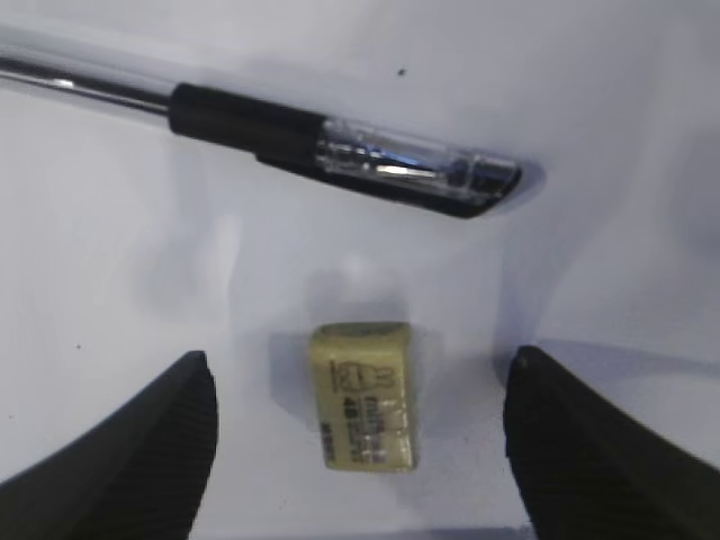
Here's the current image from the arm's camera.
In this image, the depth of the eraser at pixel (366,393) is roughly 0.119 m.
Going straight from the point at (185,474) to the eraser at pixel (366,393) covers 0.039 m.
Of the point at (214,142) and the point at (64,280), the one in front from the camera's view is the point at (214,142).
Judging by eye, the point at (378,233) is 0.119 m from the camera.
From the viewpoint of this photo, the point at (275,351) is 0.134 m away.
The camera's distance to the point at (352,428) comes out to 0.123 m.
